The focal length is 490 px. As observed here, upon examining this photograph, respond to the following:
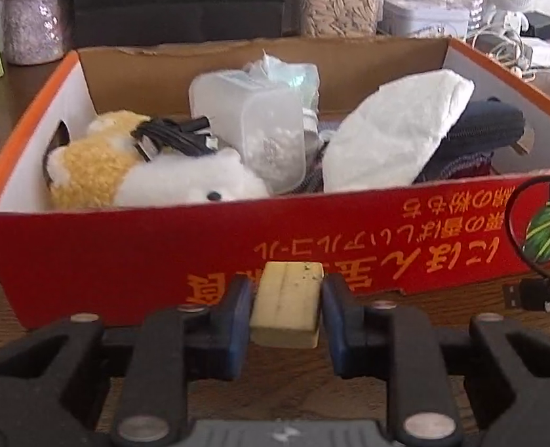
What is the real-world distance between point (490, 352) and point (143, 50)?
35.1 centimetres

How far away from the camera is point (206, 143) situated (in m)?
0.27

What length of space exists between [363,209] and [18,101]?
0.41 meters

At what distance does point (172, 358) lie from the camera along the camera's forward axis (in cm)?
8.1

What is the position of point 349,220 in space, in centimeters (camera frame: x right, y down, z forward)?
(3.0, -0.1, 20.1)

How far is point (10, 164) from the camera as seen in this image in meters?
0.21

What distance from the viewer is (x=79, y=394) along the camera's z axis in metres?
0.08

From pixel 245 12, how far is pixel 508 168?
361 mm

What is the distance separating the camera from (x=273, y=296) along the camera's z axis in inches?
5.30

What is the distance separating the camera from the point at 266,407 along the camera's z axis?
19.3 centimetres

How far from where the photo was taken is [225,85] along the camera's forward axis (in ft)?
0.93

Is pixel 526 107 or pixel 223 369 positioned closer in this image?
pixel 223 369

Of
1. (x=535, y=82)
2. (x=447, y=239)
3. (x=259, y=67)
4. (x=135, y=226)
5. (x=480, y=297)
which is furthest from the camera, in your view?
(x=535, y=82)

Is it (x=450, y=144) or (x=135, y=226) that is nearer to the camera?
(x=135, y=226)

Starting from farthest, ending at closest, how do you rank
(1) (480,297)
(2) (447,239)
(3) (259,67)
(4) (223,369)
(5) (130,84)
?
(5) (130,84)
(3) (259,67)
(1) (480,297)
(2) (447,239)
(4) (223,369)

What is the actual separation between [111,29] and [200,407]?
1.591ft

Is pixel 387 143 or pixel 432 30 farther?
pixel 432 30

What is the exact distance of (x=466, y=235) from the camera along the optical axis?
22.1 cm

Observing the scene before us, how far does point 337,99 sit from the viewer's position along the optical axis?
413 mm

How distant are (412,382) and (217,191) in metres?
0.17

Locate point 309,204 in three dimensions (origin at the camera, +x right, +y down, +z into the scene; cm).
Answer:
(1.3, -0.7, 19.2)

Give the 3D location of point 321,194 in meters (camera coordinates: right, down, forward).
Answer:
(0.018, -0.011, 0.190)

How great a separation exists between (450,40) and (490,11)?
1.136 ft
